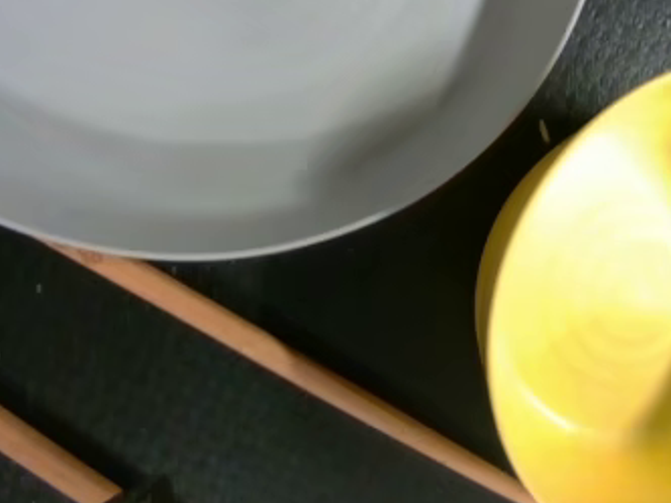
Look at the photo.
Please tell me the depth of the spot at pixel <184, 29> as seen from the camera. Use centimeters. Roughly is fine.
It's about 16 cm away.
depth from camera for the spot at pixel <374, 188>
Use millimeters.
Depth: 157 mm.
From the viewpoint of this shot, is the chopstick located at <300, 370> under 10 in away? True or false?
True
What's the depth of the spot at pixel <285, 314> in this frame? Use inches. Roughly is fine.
Roughly 7 in.
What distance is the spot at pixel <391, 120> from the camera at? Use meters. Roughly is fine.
That's 0.17 m.
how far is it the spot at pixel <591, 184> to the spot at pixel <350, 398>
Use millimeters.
89 mm or so.
